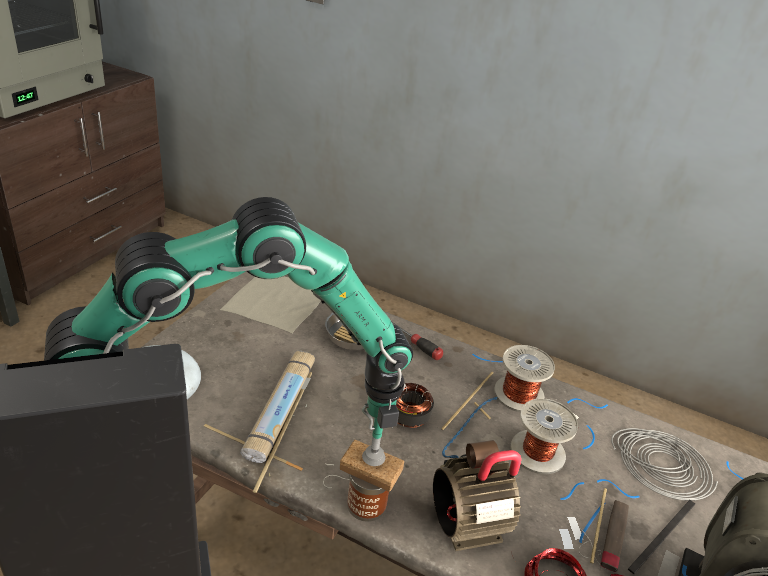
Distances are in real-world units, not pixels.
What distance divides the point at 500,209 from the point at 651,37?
85.6 centimetres

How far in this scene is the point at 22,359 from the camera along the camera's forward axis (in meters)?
2.67

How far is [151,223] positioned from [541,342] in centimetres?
205.7

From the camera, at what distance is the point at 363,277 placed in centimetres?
333.0

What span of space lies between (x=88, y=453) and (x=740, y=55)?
2.22 meters

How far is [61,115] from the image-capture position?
273.1cm

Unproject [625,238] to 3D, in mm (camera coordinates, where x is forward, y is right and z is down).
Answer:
(2626, 935, -192)

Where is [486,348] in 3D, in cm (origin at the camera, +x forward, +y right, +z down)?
(303.8, 45.9, 27.1)

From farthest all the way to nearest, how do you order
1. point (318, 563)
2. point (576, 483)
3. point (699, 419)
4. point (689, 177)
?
1. point (699, 419)
2. point (689, 177)
3. point (318, 563)
4. point (576, 483)

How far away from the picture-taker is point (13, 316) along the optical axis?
9.215ft

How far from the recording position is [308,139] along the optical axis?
3.08 meters

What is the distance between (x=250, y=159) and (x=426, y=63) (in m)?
1.07

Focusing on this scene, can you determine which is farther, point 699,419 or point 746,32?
point 699,419

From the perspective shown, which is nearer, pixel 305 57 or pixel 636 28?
pixel 636 28

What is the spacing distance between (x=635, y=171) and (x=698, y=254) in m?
0.40

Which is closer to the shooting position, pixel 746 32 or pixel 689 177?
pixel 746 32

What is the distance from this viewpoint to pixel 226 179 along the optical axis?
11.257ft

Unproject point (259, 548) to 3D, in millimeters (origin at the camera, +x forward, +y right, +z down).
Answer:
(2114, -388, 812)

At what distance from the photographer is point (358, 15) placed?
8.807 ft

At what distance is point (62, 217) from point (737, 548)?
9.074ft

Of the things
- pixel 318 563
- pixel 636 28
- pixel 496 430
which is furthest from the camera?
pixel 636 28

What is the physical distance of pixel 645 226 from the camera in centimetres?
256.7

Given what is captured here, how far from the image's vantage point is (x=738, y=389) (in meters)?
2.71
